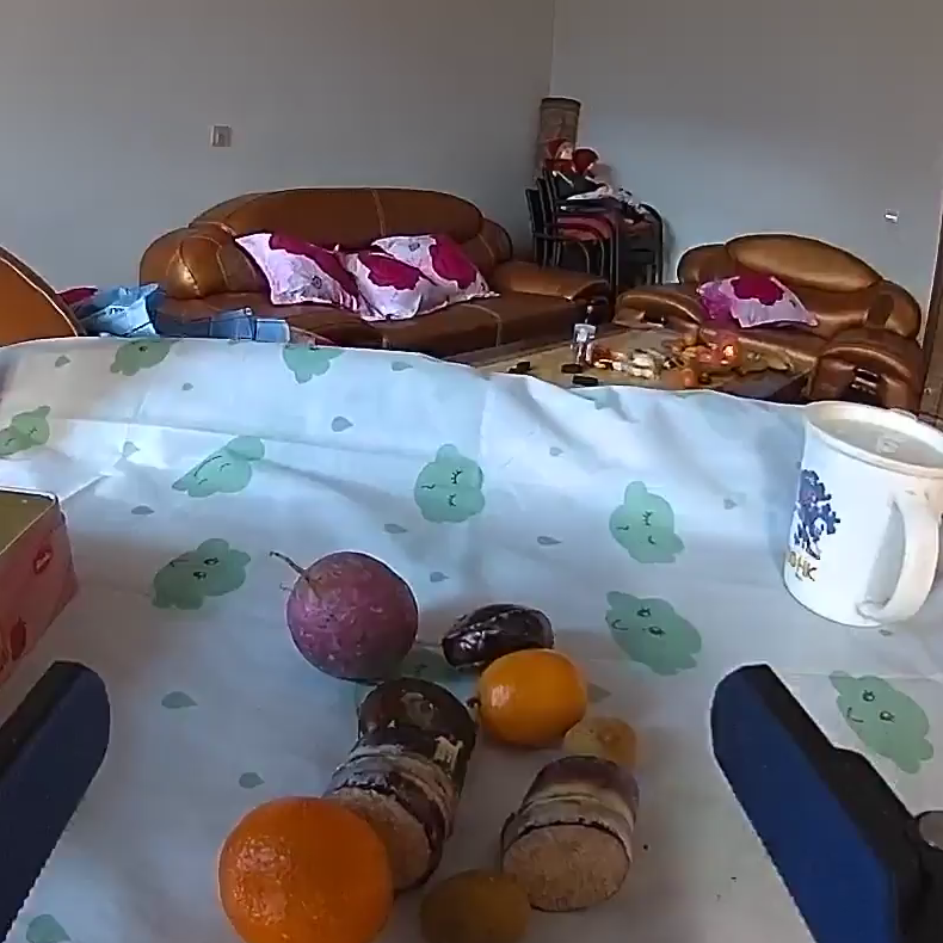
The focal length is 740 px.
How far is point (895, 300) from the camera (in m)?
3.02
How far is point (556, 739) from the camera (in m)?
0.25
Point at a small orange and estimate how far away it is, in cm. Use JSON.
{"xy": [302, 867], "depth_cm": 16.0}
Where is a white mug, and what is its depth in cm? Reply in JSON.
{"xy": [879, 473], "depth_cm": 29.2}
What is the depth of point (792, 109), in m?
3.43
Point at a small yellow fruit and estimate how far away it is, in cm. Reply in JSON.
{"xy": [608, 738], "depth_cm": 22.8}
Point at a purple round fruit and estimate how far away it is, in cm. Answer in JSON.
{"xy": [349, 608], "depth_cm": 26.7}
